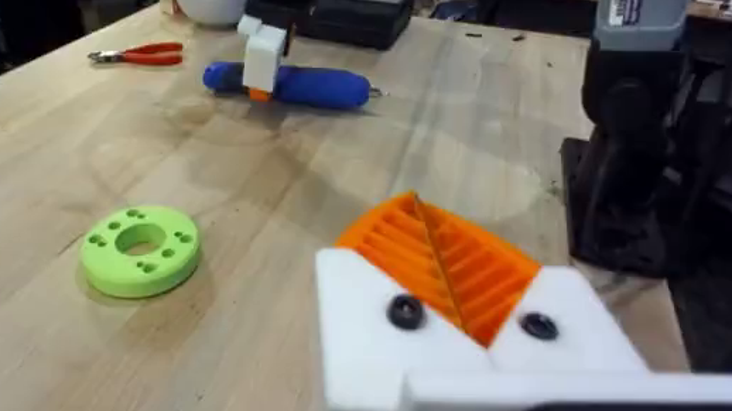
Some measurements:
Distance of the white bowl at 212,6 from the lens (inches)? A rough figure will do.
About 32 inches.
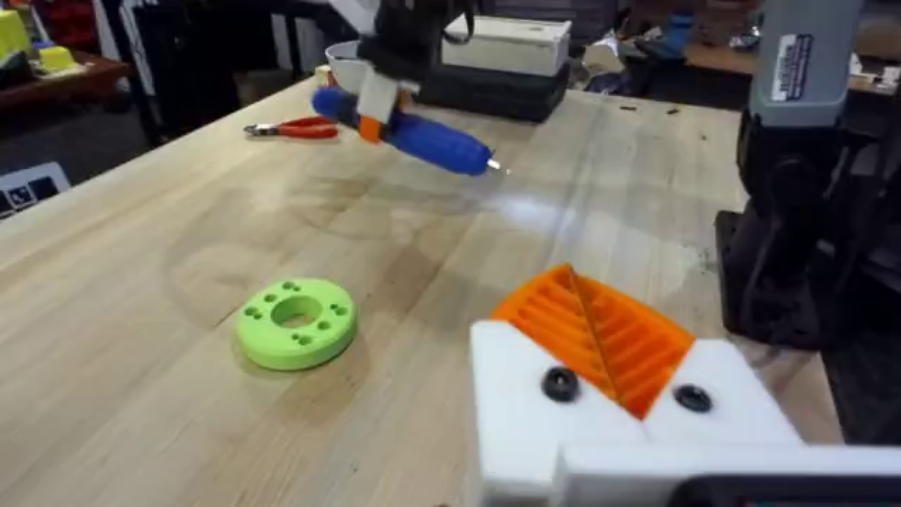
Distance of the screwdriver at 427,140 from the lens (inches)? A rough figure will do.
About 20 inches.
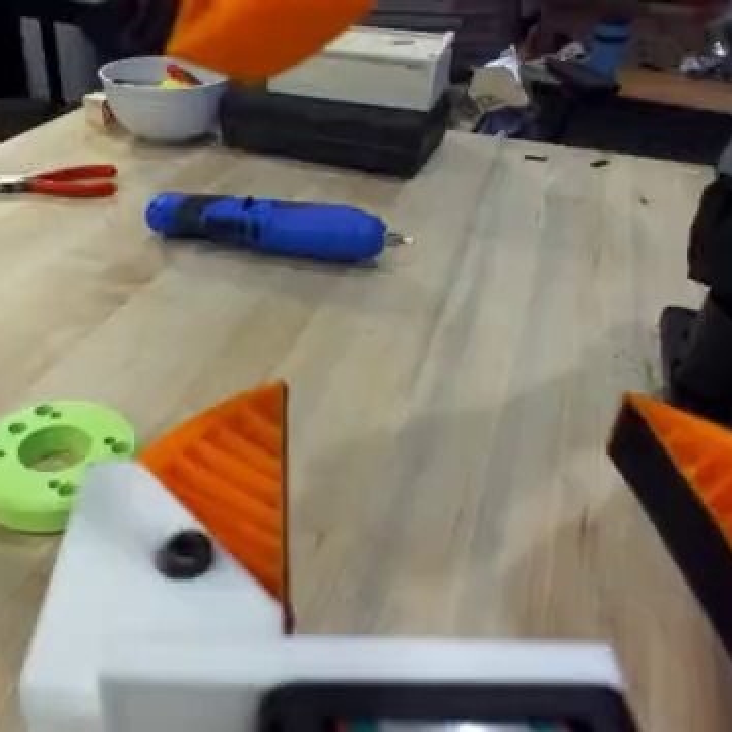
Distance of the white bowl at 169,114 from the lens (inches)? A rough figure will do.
About 32 inches.
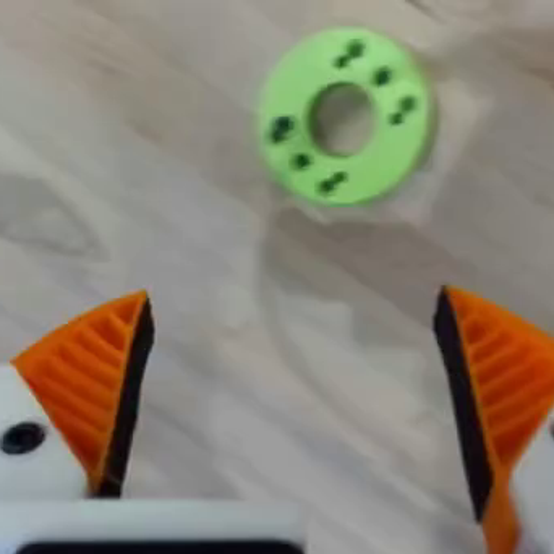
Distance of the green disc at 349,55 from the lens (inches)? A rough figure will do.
About 12 inches.
